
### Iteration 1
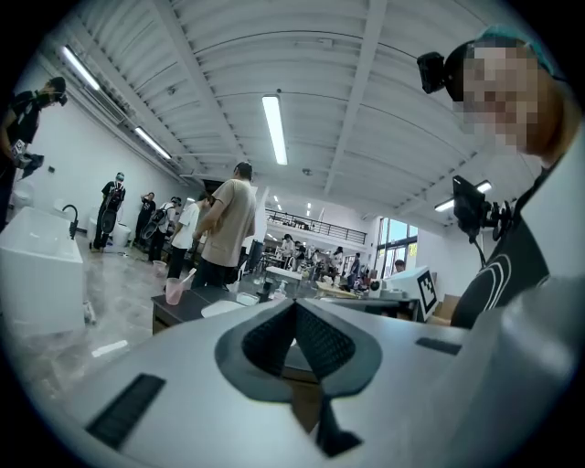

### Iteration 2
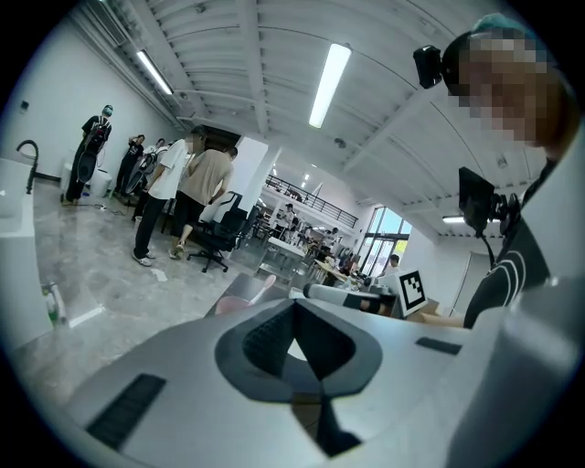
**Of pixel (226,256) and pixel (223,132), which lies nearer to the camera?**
pixel (226,256)

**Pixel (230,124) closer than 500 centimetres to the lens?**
Yes.

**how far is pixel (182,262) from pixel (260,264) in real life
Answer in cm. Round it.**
137

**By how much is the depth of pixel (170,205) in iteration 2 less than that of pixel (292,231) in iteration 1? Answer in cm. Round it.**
321

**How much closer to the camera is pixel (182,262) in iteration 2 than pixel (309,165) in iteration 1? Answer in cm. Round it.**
97

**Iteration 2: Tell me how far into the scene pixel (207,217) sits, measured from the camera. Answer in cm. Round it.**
266

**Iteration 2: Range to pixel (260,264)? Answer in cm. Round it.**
258

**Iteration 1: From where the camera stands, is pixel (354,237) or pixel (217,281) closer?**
pixel (217,281)

